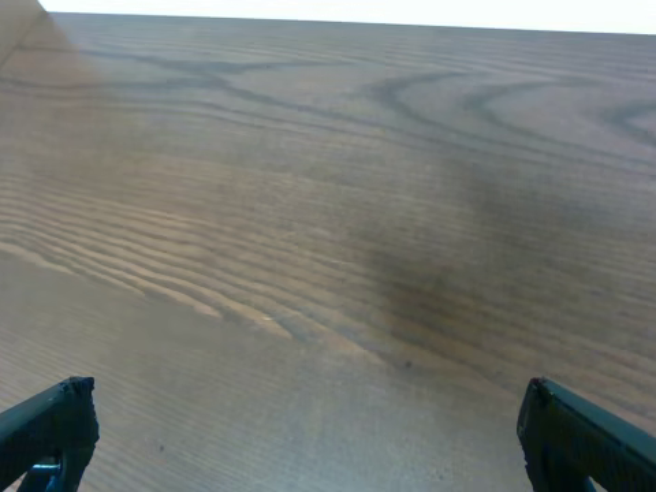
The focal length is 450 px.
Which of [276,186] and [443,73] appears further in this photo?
[443,73]

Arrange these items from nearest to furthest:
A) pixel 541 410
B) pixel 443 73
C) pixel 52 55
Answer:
pixel 541 410
pixel 443 73
pixel 52 55

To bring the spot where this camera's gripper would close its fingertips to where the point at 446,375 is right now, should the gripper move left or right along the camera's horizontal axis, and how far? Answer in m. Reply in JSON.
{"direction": "right", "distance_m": 0.087}

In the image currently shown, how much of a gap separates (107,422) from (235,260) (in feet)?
0.52

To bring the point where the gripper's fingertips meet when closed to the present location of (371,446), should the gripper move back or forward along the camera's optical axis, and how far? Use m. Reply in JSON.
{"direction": "forward", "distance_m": 0.198}

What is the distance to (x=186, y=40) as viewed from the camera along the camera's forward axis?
521 mm

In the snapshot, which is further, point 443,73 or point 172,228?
point 443,73

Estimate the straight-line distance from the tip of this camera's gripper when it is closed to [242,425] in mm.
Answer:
241

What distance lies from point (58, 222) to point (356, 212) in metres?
0.30

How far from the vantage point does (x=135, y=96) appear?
1.610ft

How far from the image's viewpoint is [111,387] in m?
0.34

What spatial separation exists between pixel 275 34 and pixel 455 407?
424mm

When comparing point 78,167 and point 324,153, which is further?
point 78,167

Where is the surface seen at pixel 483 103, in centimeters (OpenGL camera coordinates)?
(13.8, 12.8, -40.6)

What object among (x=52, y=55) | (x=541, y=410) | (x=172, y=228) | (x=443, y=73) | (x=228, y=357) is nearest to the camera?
(x=541, y=410)

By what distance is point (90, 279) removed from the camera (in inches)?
15.26

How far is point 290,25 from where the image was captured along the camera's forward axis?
19.66 inches

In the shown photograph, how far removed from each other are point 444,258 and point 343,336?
9.8cm

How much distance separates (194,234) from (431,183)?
0.689ft

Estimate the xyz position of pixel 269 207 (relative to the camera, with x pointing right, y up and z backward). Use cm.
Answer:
(-5.2, 3.5, -39.2)

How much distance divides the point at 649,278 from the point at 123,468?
1.290 feet

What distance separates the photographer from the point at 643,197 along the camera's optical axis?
342 mm

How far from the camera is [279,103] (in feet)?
1.47

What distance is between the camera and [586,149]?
1.209 feet

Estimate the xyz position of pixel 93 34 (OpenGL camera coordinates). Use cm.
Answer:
(-30.8, 27.7, -56.0)

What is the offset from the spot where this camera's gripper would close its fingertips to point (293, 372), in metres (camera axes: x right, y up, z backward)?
(-0.019, -0.058, -0.228)

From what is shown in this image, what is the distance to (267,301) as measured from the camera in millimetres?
351
